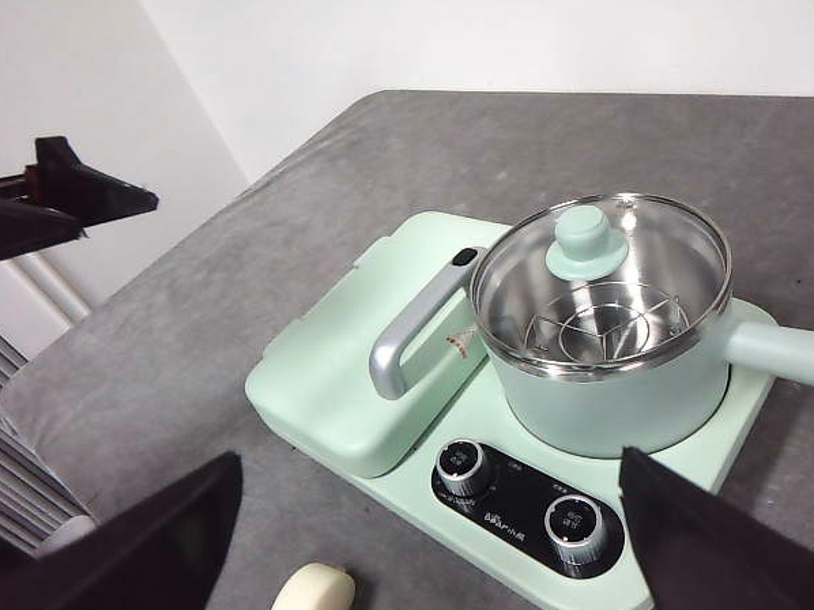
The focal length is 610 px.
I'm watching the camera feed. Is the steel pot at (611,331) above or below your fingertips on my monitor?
above
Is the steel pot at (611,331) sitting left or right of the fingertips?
right
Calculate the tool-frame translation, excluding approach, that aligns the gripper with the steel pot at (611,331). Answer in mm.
right by 112, down by 71
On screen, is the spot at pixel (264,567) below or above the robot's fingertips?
below
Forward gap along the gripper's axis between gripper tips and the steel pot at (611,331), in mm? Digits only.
247
